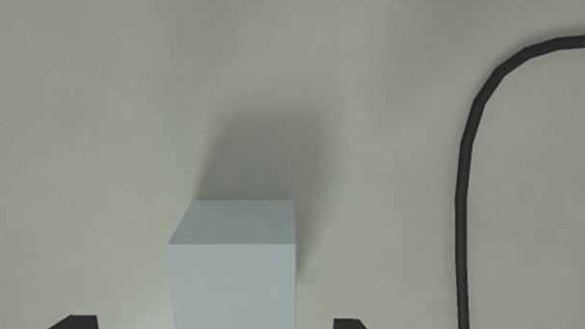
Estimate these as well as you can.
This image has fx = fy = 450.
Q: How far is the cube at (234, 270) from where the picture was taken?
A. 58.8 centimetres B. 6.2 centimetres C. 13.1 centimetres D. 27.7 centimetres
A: C. 13.1 centimetres
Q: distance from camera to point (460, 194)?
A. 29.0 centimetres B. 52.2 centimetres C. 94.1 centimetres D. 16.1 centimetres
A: D. 16.1 centimetres
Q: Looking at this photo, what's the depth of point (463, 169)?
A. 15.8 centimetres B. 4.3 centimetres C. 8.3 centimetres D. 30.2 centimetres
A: A. 15.8 centimetres
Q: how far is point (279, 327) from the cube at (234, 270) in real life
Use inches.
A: 0.9 inches
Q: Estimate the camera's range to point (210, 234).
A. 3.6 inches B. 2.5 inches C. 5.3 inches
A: C. 5.3 inches
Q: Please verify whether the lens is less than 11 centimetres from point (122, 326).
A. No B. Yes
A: A. No
